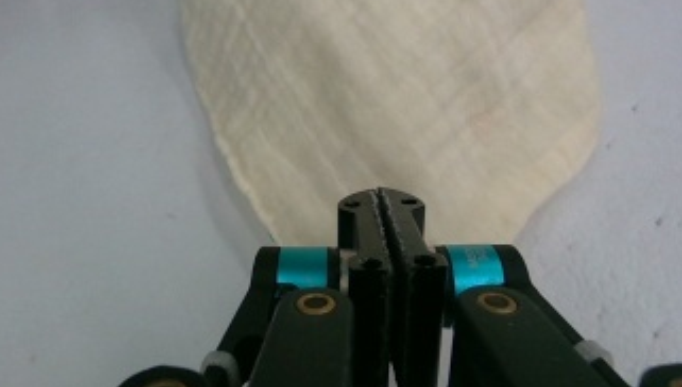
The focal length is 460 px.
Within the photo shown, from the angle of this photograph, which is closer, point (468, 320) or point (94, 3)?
point (468, 320)

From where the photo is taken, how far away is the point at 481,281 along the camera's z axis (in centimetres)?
7.3

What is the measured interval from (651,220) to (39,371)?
17.1 centimetres

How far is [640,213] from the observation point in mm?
133

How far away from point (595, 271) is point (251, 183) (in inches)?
3.92

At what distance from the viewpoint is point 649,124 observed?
0.150m

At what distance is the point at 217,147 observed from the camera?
150 mm

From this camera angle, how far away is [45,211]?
5.51 inches

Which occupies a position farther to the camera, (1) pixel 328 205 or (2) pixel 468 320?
(1) pixel 328 205

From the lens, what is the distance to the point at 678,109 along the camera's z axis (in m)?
0.152

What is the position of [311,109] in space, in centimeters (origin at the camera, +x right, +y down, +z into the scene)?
(-0.9, -2.6, 14.3)

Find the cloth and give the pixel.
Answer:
[389,75]

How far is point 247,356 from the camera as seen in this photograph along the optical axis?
66 millimetres

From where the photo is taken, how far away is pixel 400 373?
0.248 feet

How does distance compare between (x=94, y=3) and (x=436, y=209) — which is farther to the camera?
(x=94, y=3)

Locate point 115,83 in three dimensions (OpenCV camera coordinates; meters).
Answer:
(-0.082, -0.040, 0.167)

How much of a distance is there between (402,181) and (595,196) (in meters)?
0.061
